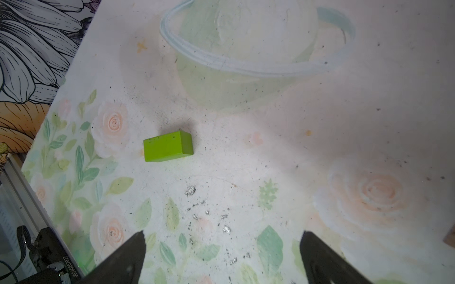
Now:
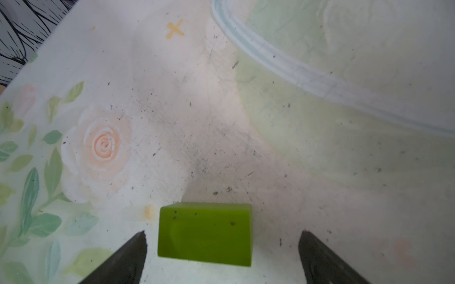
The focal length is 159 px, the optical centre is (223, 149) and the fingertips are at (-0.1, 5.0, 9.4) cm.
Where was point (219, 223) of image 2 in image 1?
[168, 138]
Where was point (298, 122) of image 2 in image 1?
[209, 86]
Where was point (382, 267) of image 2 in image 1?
[249, 147]
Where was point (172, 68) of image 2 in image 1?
[143, 70]
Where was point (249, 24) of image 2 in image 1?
[180, 35]
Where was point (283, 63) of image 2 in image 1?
[199, 54]
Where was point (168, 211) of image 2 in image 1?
[146, 140]
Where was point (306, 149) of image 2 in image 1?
[213, 99]
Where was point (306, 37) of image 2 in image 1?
[210, 37]
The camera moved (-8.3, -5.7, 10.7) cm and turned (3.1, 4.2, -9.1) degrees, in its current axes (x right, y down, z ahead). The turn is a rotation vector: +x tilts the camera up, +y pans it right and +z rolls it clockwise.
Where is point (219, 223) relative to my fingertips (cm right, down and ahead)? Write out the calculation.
Match in image 1: (168, 138)
Lens distortion: small
Without the rotation = (168, 138) rotated by (-3.1, -4.2, 9.1) degrees = (157, 137)
Shift in y = 137 - 223 = -86 px
Pixels from centre = 137 - 149 = -12 px
Depth = (focal length × move down - pixels from centre × move ahead) / shift = (159 × (-5.7) - (-12) × 10.7) / (-86) = (-906.3 - (-128.4)) / (-86) = -777.9 / (-86) = 9.0 cm
Right of the camera ≈ -0.2 cm
Down from the camera ≈ 3.9 cm
From the fingertips = (right, down, depth) - fingertips = (-0.2, 3.9, 9.0) - (-0.1, 5.0, 9.4) = (-0.1, -1.1, -0.4) cm
Would closing now pinch that exact spot? maybe
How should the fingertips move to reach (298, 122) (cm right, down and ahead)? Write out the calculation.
Match in image 1: (209, 86)
Lens distortion: small
Without the rotation = (209, 86) rotated by (-3.1, -4.2, 9.1) degrees = (207, 93)
Shift in x = 207 - 298 = -91 px
Pixels from centre = 207 - 223 = -16 px
Depth = (focal length × move right - pixels from centre × move ahead) / shift = (159 × (-8.3) - (-16) × 10.7) / (-91) = (-1319.7 - (-171.2)) / (-91) = -1148.5 / (-91) = 12.6 cm
Right of the camera ≈ 6.0 cm
Down from the camera ≈ -2.0 cm
From the fingertips = (right, down, depth) - fingertips = (6.0, -2.0, 12.6) - (-0.1, 5.0, 9.4) = (6.1, -7.0, 3.2) cm
Would closing now pinch that exact spot? no
